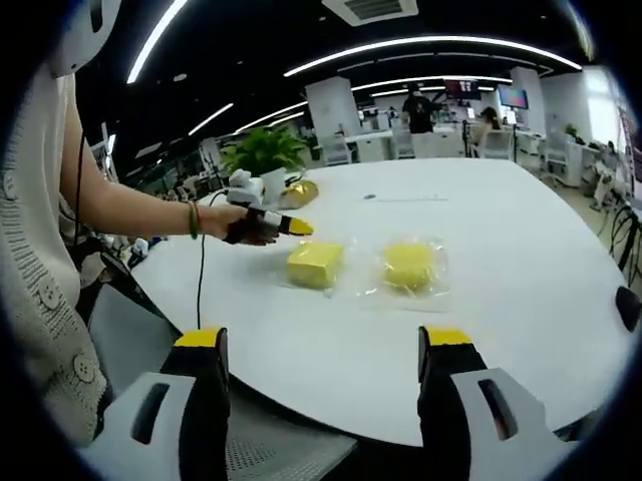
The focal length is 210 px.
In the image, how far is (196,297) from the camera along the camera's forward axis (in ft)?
1.319

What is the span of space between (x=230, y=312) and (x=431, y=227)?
0.440 meters

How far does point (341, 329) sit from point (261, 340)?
0.386 feet

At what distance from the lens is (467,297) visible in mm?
239

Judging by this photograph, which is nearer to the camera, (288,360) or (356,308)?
(288,360)

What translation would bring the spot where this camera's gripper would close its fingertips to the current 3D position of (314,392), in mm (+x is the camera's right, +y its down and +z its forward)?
(-20, 118, 62)

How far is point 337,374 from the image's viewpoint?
0.205m

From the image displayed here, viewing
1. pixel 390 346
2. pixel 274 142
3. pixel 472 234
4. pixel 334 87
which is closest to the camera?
pixel 390 346

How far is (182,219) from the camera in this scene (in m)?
0.329

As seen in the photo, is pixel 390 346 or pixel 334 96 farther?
pixel 334 96

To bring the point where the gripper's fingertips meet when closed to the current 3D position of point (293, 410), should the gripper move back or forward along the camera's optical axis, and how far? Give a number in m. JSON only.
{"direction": "forward", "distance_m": 0.045}

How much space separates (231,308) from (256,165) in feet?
2.031

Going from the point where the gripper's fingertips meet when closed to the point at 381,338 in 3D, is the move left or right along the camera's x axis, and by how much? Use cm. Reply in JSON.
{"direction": "right", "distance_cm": 6.2}

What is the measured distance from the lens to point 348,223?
530 mm

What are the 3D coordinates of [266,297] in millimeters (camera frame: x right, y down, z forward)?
(-100, 107, 358)

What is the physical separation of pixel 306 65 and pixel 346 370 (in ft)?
15.352

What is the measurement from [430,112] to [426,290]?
2.884 m

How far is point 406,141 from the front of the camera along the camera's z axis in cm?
278.5

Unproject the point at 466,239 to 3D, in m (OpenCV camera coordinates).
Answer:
(0.282, 0.006, 0.345)

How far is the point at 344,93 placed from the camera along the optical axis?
459.6cm

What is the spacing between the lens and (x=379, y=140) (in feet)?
9.706

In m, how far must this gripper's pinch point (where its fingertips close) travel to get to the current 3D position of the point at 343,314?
0.169

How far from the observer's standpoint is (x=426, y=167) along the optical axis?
0.835 m

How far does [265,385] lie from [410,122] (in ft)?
10.051

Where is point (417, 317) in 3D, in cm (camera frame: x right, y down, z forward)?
(12.5, 10.5, 24.4)

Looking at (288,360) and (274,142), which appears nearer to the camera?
(288,360)

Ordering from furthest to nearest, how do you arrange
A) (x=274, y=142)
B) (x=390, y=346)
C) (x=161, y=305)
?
(x=274, y=142) > (x=161, y=305) > (x=390, y=346)
